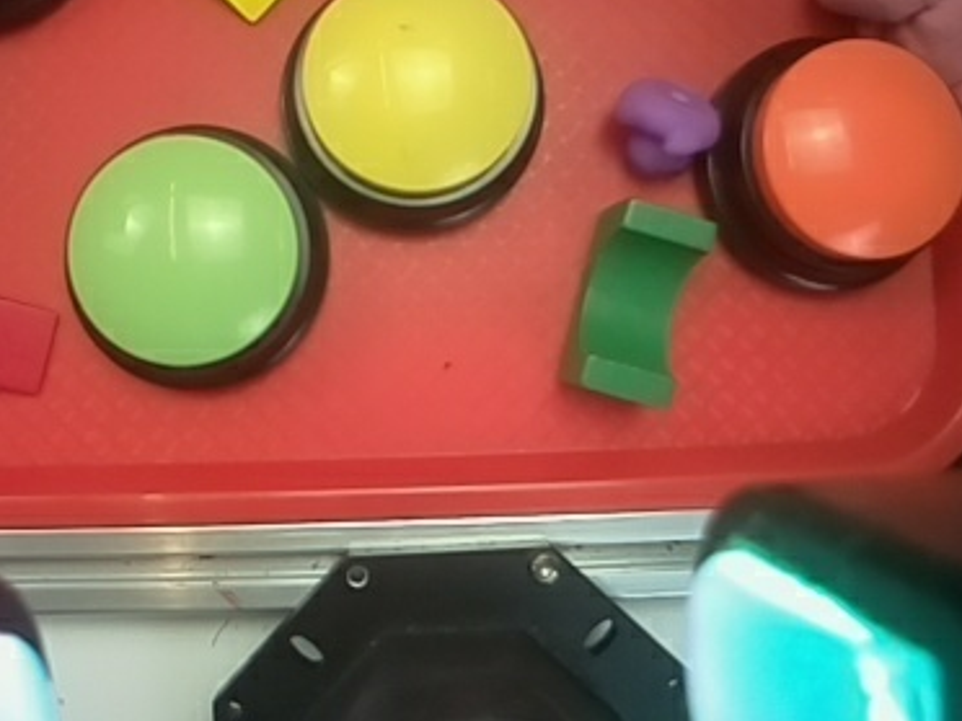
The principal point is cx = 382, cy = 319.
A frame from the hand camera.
**Report the vector from the camera to the small purple toy as three numbers in m, with axes x right, y down, z forward.**
0.087, -0.061, 0.268

**What translation vector, in m, points from the camera to the curved arch cutout? Axes: x right, y down, z forward.**
0.082, -0.006, 0.279

